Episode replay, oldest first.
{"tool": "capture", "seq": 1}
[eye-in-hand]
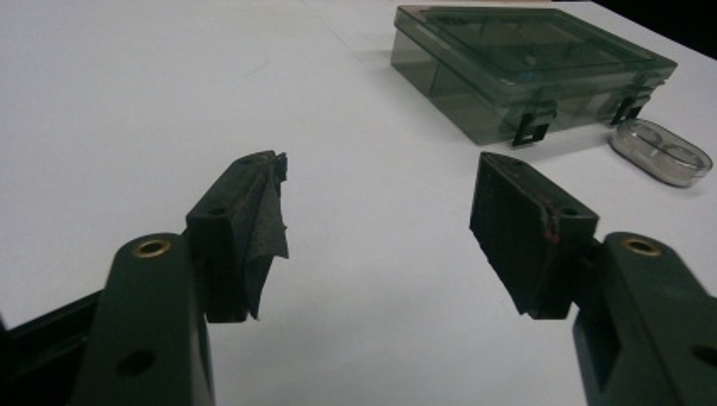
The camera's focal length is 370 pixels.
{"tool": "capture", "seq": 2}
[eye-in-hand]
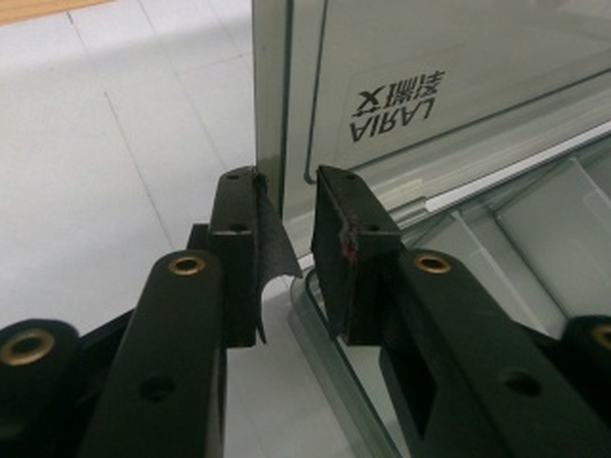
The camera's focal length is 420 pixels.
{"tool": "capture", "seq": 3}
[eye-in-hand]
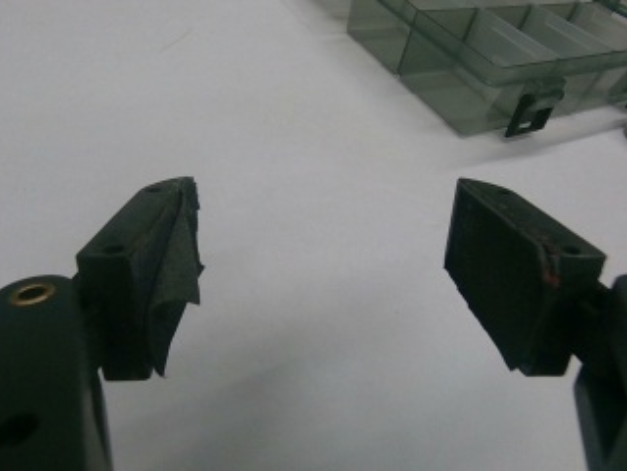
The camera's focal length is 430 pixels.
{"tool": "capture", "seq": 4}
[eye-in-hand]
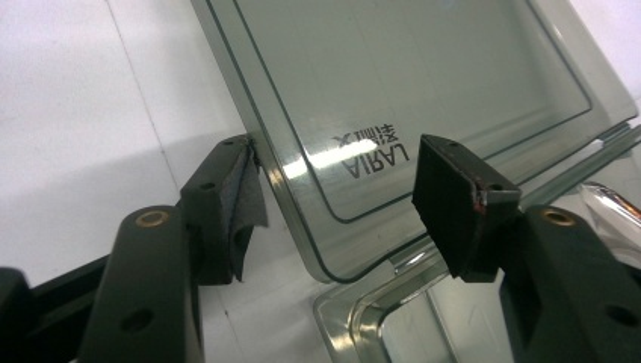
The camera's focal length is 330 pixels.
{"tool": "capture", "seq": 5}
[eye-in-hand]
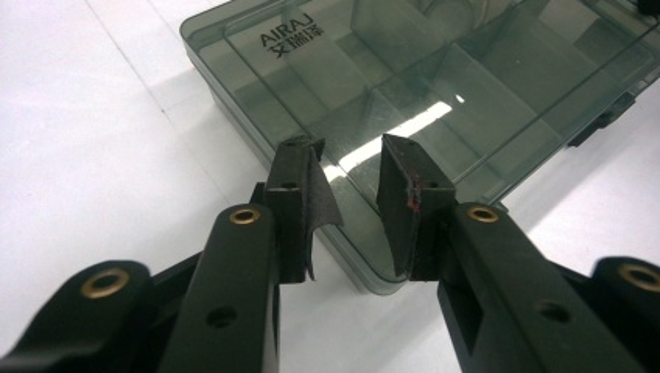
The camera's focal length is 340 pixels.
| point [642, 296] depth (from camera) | 2.2 in |
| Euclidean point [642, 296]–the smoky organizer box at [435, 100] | 4.0 in |
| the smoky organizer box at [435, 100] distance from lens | 5.6 in |
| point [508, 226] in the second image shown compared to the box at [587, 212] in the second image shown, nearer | the box at [587, 212] in the second image shown |
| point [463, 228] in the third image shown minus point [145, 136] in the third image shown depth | -3.4 in |
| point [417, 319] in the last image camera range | 5.6 in |
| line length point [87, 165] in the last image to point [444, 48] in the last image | 6.9 in |
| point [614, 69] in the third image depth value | 10.0 in |
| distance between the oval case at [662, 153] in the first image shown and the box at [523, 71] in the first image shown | 4.7 in |
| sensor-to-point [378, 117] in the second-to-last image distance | 5.3 in |
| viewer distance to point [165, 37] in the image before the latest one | 4.2 in |
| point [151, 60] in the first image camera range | 10.4 in |
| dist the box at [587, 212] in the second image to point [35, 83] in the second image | 8.1 in |
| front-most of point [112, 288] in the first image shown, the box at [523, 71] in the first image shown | point [112, 288] in the first image shown |
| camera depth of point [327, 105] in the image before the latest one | 4.9 in |
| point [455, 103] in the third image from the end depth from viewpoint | 9.0 in |
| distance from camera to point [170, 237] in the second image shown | 5.6 in |
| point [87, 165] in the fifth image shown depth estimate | 6.2 in |
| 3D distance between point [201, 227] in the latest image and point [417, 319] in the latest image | 4.0 in |
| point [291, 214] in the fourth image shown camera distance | 4.3 in |
